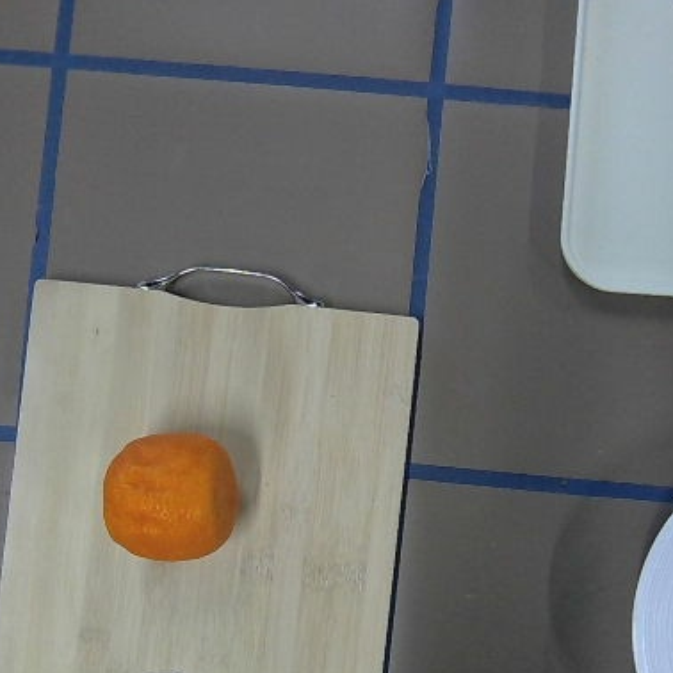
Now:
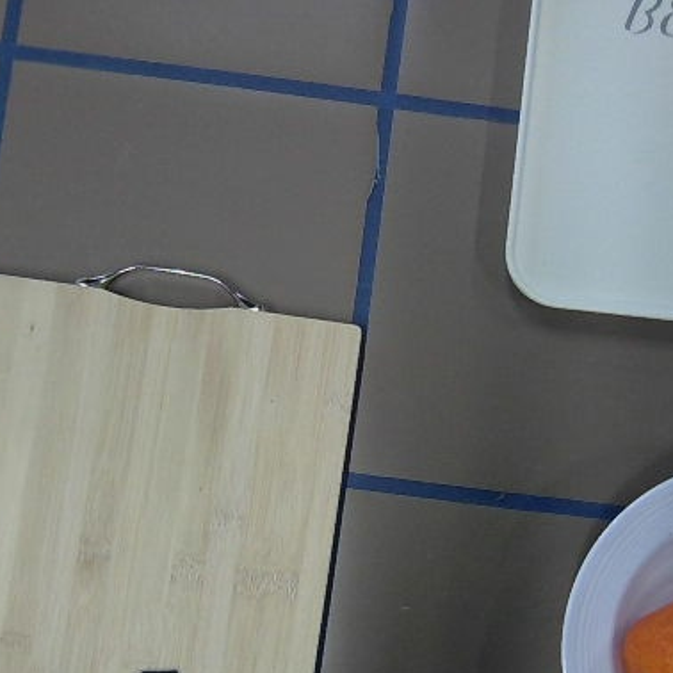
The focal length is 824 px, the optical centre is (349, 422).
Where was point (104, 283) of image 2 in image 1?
[164, 286]
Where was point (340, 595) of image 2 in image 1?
[407, 584]
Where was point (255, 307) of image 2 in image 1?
[313, 303]
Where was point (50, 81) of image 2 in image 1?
[104, 88]
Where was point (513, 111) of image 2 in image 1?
[564, 96]
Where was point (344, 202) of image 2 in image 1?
[397, 195]
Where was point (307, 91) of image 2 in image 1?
[356, 86]
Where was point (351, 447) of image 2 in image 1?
[412, 439]
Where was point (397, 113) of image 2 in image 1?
[447, 103]
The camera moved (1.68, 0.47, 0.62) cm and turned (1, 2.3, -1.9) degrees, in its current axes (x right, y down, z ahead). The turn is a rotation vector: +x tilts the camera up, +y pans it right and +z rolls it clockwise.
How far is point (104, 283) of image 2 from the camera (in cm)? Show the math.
In image 1: (164, 286)
Lens distortion: small
Without the rotation = (164, 286) rotated by (-1, -2.3, 1.9) degrees = (134, 293)
Disparity in x = 134 − 104 = 30 px
Pixels from centre = 134 − 349 = -215 px
Depth = (focal length × move right − pixels from centre × move ahead) / disparity = (824 × 1.68 − (-215) × 0.62) / 30 = (1384.32 − (-133.3)) / 30 = 1517.62 / 30 = 50.6 cm
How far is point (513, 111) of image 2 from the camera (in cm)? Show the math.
In image 1: (564, 96)
Lens distortion: small
Without the rotation = (564, 96) rotated by (-1, -2.3, 1.9) degrees = (538, 122)
Disparity in x = 538 − 513 = 25 px
Pixels from centre = 538 − 349 = 189 px
Depth = (focal length × move right − pixels from centre × move ahead) / disparity = (824 × 1.68 − 189 × 0.62) / 25 = (1384.32 − 117.18) / 25 = 1267.14 / 25 = 50.7 cm
